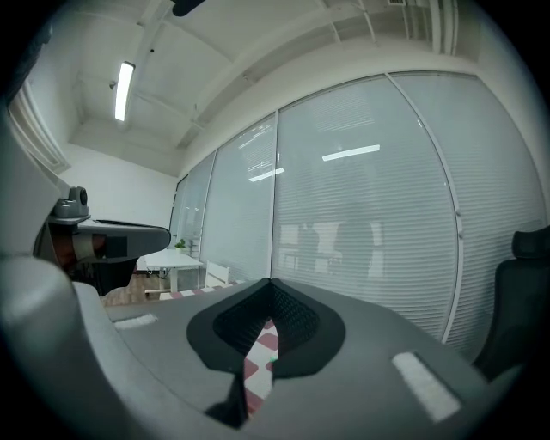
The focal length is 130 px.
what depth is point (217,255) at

119.0 cm

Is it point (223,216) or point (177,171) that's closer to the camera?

Point (223,216)

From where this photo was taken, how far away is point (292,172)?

87.4 cm

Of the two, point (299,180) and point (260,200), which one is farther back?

Point (260,200)

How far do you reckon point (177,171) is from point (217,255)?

298.0 cm

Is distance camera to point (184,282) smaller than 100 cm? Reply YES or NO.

NO

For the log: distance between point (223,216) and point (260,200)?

48.3 cm

